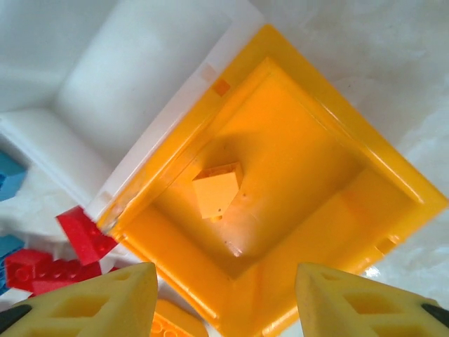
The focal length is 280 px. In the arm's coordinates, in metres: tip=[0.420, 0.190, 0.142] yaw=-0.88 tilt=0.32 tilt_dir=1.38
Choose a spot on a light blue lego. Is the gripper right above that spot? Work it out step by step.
Light blue lego: pixel (12, 173)
Where the gripper would land: (258, 184)
Error right in the picture ≈ -0.211 m
Error up in the picture ≈ 0.003 m
Picture right, in the arm's axes = (cos(yaw), sin(yaw)) = (cos(-0.88), sin(-0.88)) = (0.637, -0.771)
Picture up, in the arm's axes = (-sin(yaw), cos(yaw)) = (0.771, 0.637)
Move = error right * picture right + error up * picture up = -0.211 * (0.637, -0.771) + 0.003 * (0.771, 0.637) = (-0.132, 0.165) m
Goal = tip + move = (0.420, 0.190) + (-0.132, 0.165) = (0.288, 0.355) m
Distance to move = sqrt((-0.132)^2 + 0.165^2) = 0.211 m
Lined up (within 0.02 m)? 0.211 >= 0.02, so no
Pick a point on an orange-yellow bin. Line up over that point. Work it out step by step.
Orange-yellow bin: pixel (327, 196)
Where the gripper would land: (258, 184)
Error right in the picture ≈ 0.053 m
Error up in the picture ≈ -0.007 m
Picture right, in the arm's axes = (cos(yaw), sin(yaw)) = (cos(-0.88), sin(-0.88)) = (0.637, -0.771)
Picture up, in the arm's axes = (-sin(yaw), cos(yaw)) = (0.771, 0.637)
Move = error right * picture right + error up * picture up = 0.053 * (0.637, -0.771) + (-0.007) * (0.771, 0.637) = (0.028, -0.045) m
Goal = tip + move = (0.420, 0.190) + (0.028, -0.045) = (0.448, 0.145) m
Distance to move = sqrt(0.028^2 + (-0.045)^2) = 0.053 m
Lined up before moving (within 0.02 m)? 0.053 >= 0.02, so no
